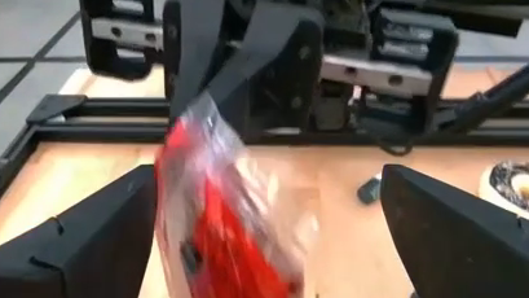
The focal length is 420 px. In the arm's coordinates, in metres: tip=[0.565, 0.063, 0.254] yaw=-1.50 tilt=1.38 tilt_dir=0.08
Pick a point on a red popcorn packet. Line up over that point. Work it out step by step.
Red popcorn packet: pixel (236, 231)
Going straight down, the gripper lands at: (268, 178)
Offset right in the picture ≈ -0.009 m
Offset up in the picture ≈ -0.013 m
Picture right, in the arm's axes = (cos(yaw), sin(yaw)) = (cos(-1.50), sin(-1.50)) = (0.071, -0.997)
Picture up, in the arm's axes = (-sin(yaw), cos(yaw)) = (0.997, 0.071)
Move = offset right × picture right + offset up × picture up = -0.009 × (0.071, -0.997) + (-0.013) × (0.997, 0.071) = (-0.014, 0.008) m
Target = tip + move = (0.565, 0.063) + (-0.014, 0.008) = (0.551, 0.071) m
Length of the move = √((-0.014)² + 0.008²) = 0.016 m
Lined up before the move (within 0.02 m)? 0.016 < 0.02, so yes
